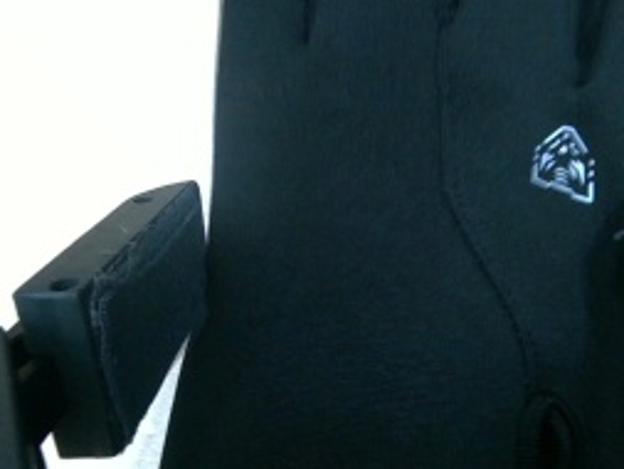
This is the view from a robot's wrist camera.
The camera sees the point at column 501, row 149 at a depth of 10.0 cm.
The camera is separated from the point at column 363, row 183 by 10.2 cm.
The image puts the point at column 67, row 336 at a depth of 7.0 cm.
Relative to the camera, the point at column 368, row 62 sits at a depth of 10.7 cm.
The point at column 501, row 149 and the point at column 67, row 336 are 7.8 cm apart.
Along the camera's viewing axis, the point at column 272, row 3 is 11.4 cm out.
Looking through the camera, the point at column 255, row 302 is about 10.1 cm away.
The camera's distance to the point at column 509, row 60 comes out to 10.3 cm.
